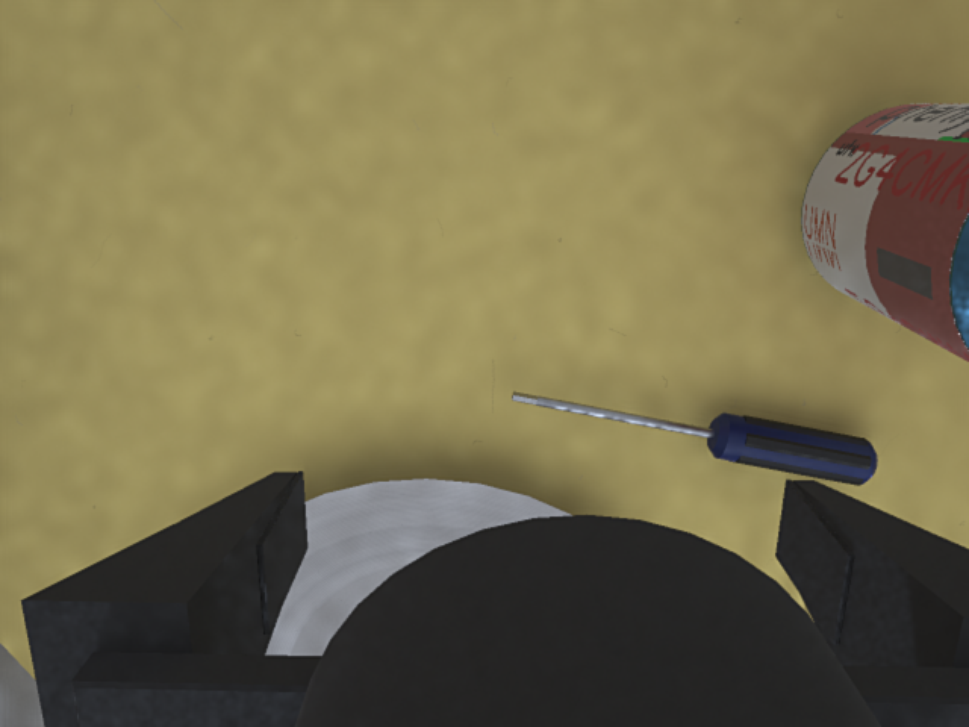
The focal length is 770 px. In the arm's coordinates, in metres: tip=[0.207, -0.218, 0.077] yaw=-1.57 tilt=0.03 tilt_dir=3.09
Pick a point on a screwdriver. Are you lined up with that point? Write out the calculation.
Screwdriver: pixel (756, 441)
Where the gripper would land: (517, 293)
Offset right in the image ≈ 0.095 m
Offset up in the image ≈ -0.053 m
Image right, in the arm's axes = (cos(yaw), sin(yaw)) = (cos(-1.57), sin(-1.57)) = (0.001, -1.000)
Image up, in the arm's axes = (-sin(yaw), cos(yaw)) = (1.000, 0.001)
Move = offset right × image right + offset up × image up = 0.095 × (0.001, -1.000) + (-0.053) × (1.000, 0.001) = (-0.053, -0.095) m
Goal = tip + move = (0.207, -0.218) + (-0.053, -0.095) = (0.154, -0.313) m
Distance to move = √((-0.053)² + (-0.095)²) = 0.109 m
Lined up (within 0.02 m)? 0.109 ≥ 0.02, so no
